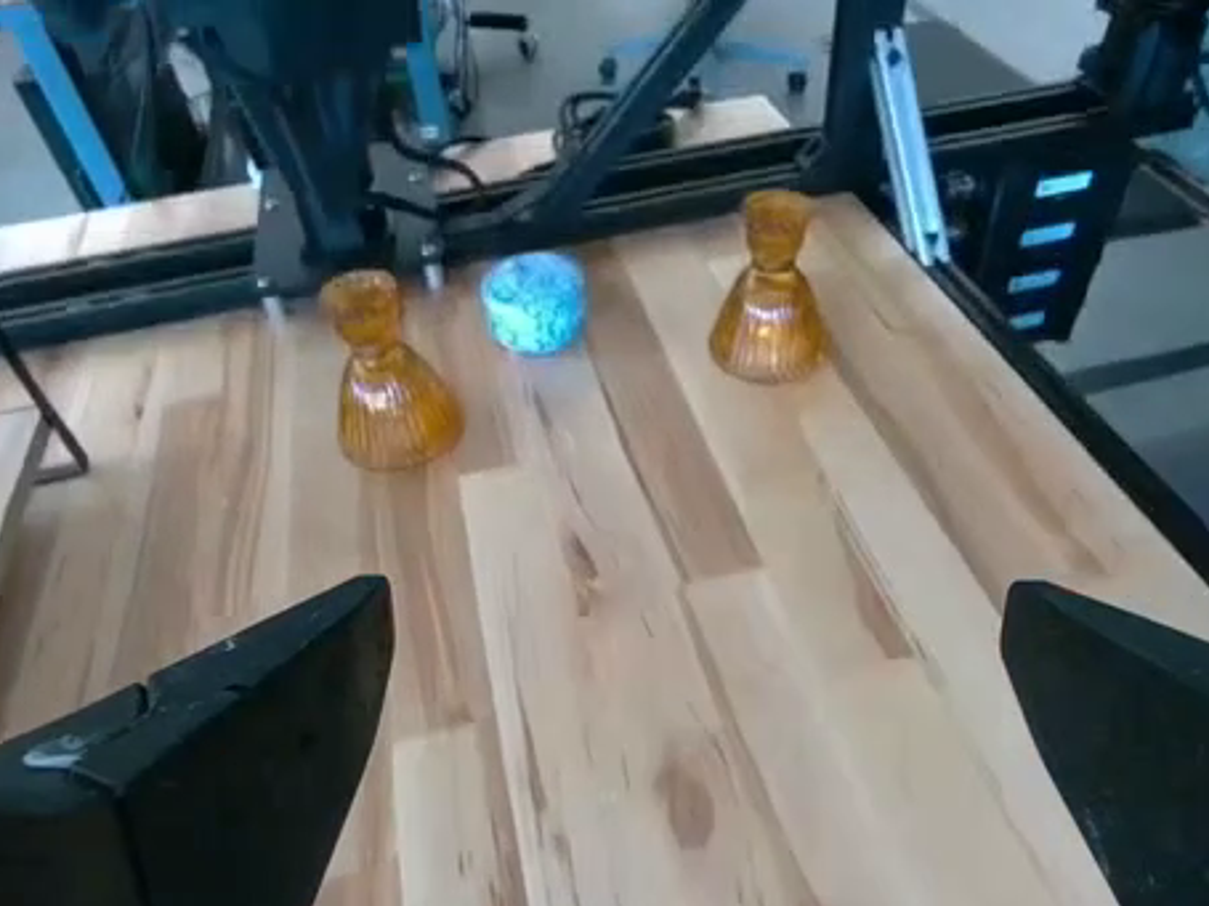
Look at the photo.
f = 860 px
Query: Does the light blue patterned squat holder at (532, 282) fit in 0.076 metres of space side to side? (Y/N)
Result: Y
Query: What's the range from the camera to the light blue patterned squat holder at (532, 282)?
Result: roughly 0.508 metres
